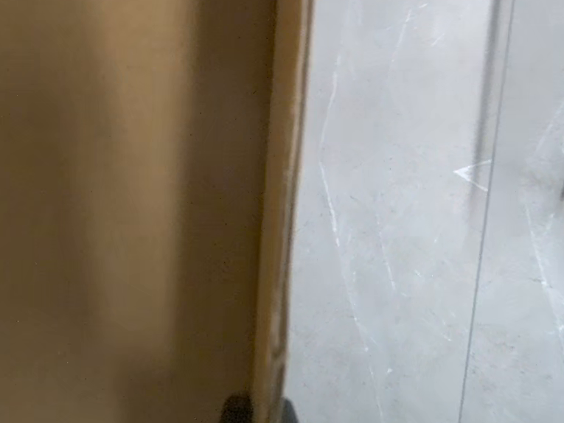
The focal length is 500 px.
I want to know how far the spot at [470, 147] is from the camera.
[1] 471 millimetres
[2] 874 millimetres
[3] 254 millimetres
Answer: 1
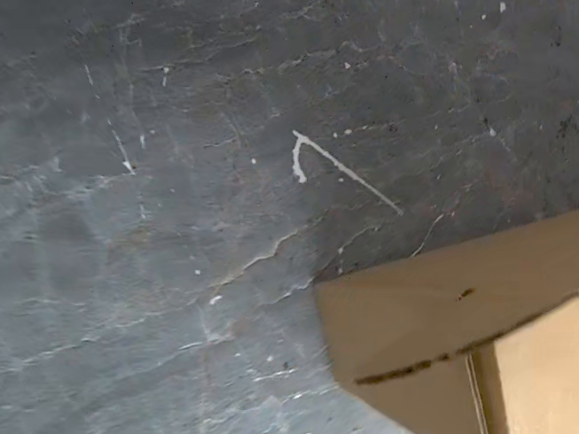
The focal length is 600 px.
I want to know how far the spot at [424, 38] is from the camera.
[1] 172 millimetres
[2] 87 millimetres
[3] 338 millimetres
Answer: 3
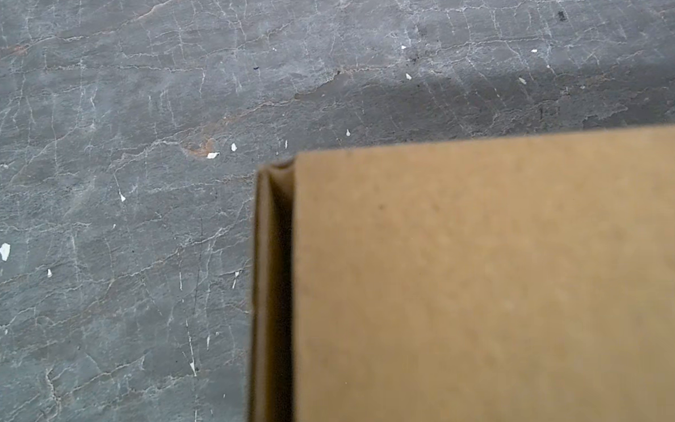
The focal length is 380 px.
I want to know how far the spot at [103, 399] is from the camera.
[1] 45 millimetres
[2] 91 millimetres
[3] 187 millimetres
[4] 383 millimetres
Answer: 3
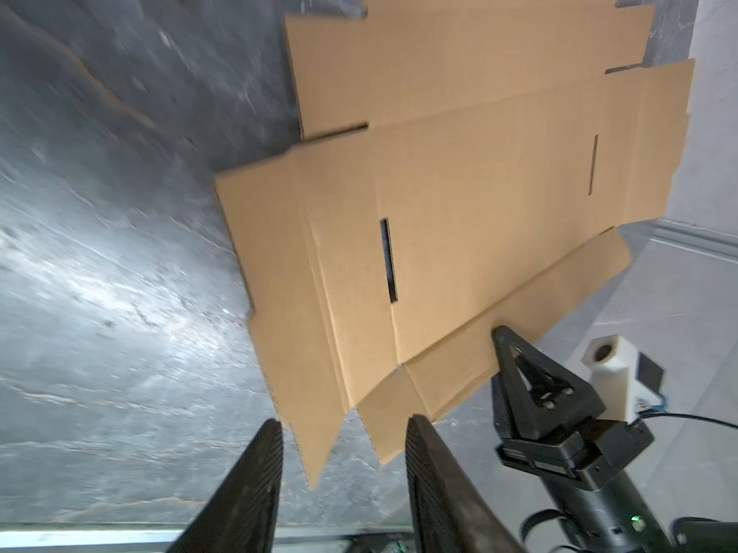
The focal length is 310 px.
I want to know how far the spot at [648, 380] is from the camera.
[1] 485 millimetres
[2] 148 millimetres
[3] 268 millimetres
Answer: 3
